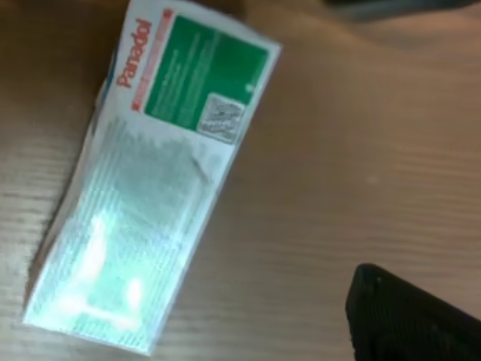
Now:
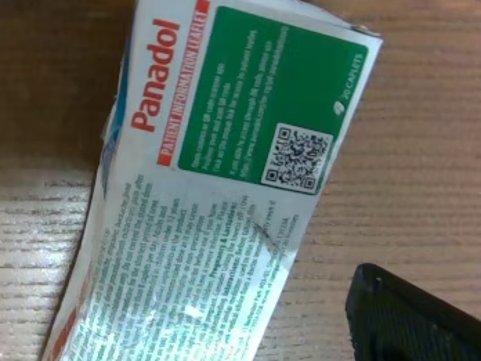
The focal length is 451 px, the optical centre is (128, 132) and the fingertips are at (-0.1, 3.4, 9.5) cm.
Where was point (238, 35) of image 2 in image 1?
[188, 34]
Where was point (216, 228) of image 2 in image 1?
[166, 158]
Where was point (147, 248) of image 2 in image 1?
[119, 165]
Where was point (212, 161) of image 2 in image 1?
[166, 112]
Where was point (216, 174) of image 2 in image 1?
[168, 121]
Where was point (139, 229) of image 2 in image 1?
[115, 151]
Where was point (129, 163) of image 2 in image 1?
[112, 109]
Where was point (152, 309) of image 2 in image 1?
[119, 209]
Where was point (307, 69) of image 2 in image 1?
[230, 61]
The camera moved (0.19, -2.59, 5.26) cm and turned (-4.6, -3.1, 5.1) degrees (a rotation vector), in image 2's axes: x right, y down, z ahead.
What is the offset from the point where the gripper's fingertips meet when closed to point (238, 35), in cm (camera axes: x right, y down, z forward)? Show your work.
In image 1: (188, 34)
Lens distortion: small
Corrected for the turn = (188, 34) rotated by (4.6, 3.1, -5.1) degrees = (204, -12)
Disparity in y = -12 − 35 = -47 px
Pixels from centre = -12 − 132 = -144 px
Depth = (focal length × move down − pixels from centre × move ahead) ÷ disparity = (451 × (-2.59) − (-144) × 5.26) ÷ (-47) = (-1168.09 − (-757.44)) ÷ (-47) = -410.65 ÷ (-47) = 8.7 cm
Right of the camera = (x − centre x) × depth ÷ focal length = (238 − 128) × 8.7 ÷ 451 = 2.1 cm
Down from the camera = (y − centre y) × depth ÷ focal length = (35 − 132) × 8.7 ÷ 451 = -1.9 cm
From the fingertips = (right, down, depth) − fingertips = (2.1, -1.9, 8.7) − (-0.1, 3.4, 9.5) = (2.2, -5.3, -0.8) cm
If I closed now, would that point be between the fingertips? no
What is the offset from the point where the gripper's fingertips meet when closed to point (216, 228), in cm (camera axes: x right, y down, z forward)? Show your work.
In image 1: (166, 158)
Lens distortion: small
Corrected for the turn = (166, 158) rotated by (4.6, 3.1, -5.1) degrees = (191, 117)
Disparity in y = 117 − 228 = -111 px
Pixels from centre = 117 − 132 = -15 px
Depth = (focal length × move down − pixels from centre × move ahead) ÷ disparity = (451 × (-2.59) − (-15) × 5.26) ÷ (-111) = (-1168.09 − (-78.9)) ÷ (-111) = -1089.19 ÷ (-111) = 9.8 cm
Right of the camera = (x − centre x) × depth ÷ focal length = (216 − 128) × 9.8 ÷ 451 = 1.9 cm
Down from the camera = (y − centre y) × depth ÷ focal length = (228 − 132) × 9.8 ÷ 451 = 2.1 cm
From the fingertips = (right, down, depth) − fingertips = (1.9, 2.1, 9.8) − (-0.1, 3.4, 9.5) = (2.0, -1.3, 0.3) cm
If I closed now, would that point be between the fingertips? maybe
